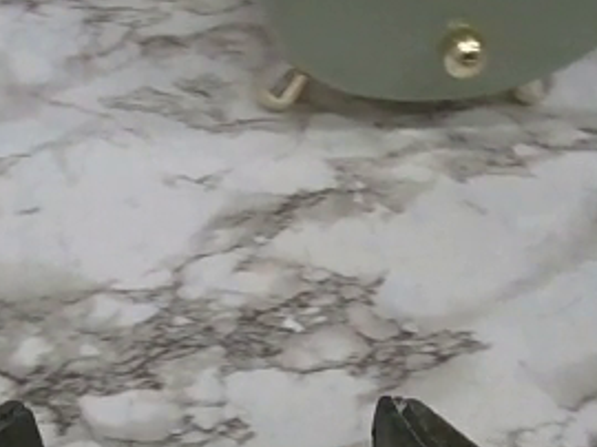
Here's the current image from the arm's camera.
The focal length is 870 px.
What's the z-distance of the spot at <595, 3> from the camera? I need it in centimeters. Just the number.
Answer: 44.0
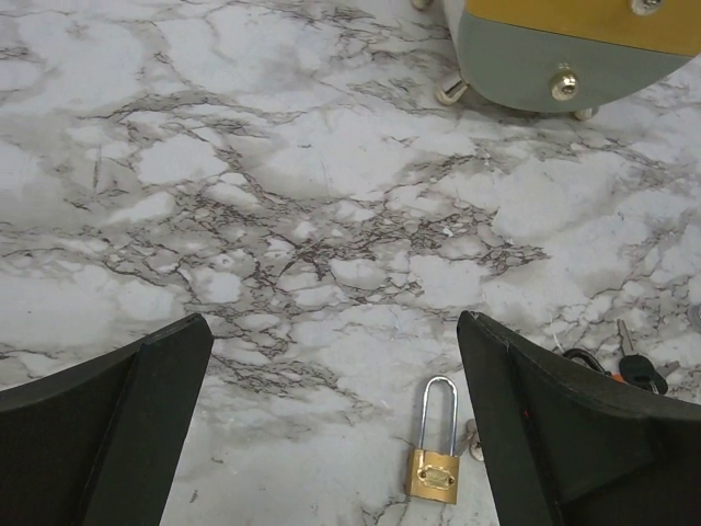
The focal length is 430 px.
What's the z-distance of the spot at <378, 203> from the camera? I need it in centimeters. Just the number.
Answer: 32.6
